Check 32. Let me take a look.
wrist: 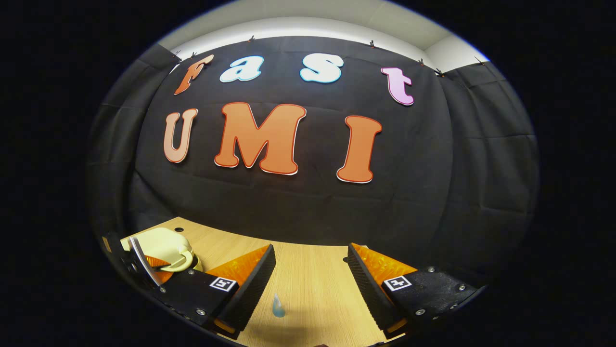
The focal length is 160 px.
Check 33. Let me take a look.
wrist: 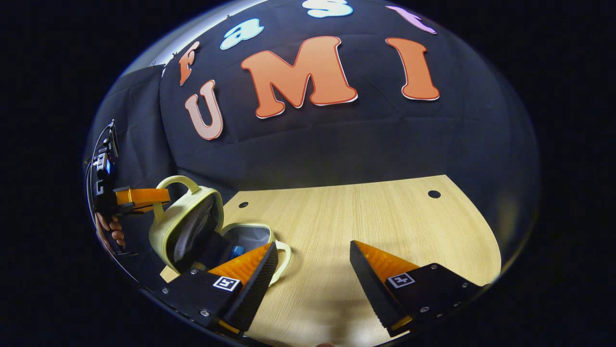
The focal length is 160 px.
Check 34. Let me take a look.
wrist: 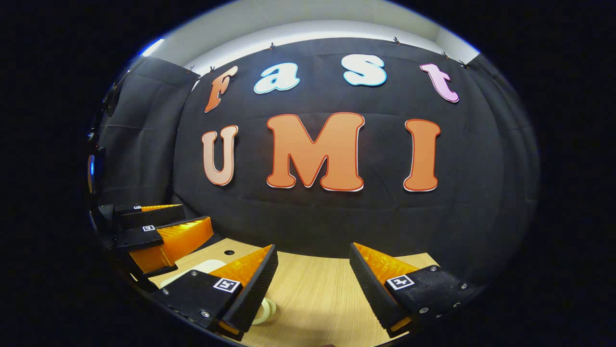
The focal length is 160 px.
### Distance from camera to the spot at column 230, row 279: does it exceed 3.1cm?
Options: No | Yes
Yes

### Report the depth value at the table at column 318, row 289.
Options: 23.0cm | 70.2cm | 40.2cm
40.2cm

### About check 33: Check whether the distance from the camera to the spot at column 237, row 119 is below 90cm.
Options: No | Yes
Yes

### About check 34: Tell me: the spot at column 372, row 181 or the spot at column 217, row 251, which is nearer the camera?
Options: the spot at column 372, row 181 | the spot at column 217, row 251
the spot at column 372, row 181

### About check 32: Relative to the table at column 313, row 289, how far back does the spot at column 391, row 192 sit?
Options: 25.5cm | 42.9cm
25.5cm

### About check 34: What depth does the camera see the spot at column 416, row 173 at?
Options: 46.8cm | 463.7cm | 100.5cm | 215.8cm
46.8cm

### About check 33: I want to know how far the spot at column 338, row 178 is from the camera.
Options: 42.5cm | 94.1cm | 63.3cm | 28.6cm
63.3cm

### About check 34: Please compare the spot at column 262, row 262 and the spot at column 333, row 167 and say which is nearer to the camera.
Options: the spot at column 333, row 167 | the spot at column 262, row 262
the spot at column 262, row 262

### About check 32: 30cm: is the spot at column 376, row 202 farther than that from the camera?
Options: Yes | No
Yes

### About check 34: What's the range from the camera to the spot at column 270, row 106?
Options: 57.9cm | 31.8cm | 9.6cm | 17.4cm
57.9cm

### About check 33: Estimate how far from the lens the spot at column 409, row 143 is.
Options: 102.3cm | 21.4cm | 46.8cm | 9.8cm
46.8cm

